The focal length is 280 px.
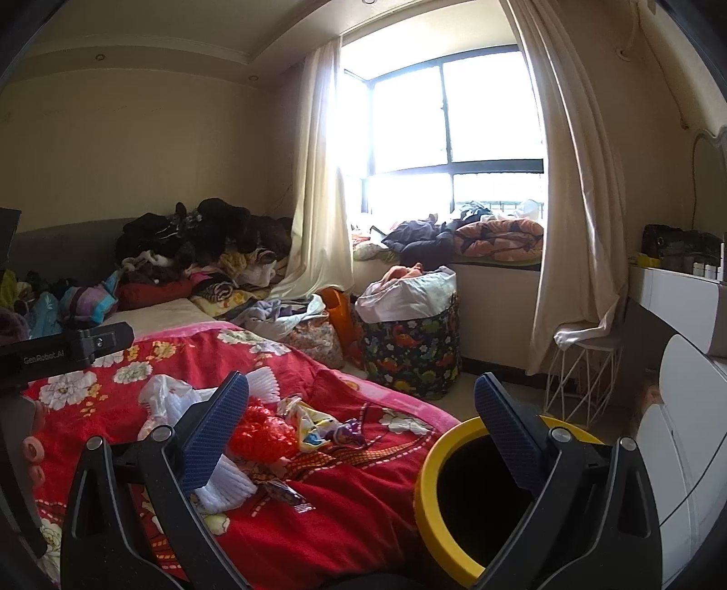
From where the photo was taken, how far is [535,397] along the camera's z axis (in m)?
1.183

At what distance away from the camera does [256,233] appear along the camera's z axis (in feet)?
5.970

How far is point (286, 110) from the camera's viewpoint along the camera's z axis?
2391 millimetres

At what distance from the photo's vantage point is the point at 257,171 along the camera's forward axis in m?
2.632

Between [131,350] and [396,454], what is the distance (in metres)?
0.658

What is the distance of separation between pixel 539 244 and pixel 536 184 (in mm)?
880

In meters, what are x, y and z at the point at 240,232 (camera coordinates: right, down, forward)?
(-0.807, -0.436, 1.695)

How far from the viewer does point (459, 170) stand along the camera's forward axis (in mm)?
2102

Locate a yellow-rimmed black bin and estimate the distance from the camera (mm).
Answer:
(436,458), 252 mm

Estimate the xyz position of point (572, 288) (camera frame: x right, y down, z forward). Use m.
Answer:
(0.972, -0.043, 1.016)

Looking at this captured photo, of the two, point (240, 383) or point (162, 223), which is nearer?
point (240, 383)

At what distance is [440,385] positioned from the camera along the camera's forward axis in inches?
51.89

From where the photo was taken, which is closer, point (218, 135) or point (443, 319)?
point (443, 319)

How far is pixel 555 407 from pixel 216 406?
1.463 metres

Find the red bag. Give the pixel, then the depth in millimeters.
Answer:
(258, 431), 272 millimeters

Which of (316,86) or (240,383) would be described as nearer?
(240,383)

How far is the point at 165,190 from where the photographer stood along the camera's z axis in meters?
1.908

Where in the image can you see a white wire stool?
(581, 371)

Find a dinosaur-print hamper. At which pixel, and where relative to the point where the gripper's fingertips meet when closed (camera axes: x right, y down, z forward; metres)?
[409,349], offset (0.221, 0.206, 1.145)

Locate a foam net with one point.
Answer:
[227,485]

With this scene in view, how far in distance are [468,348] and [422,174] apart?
1.634m

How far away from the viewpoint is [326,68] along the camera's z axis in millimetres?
1718
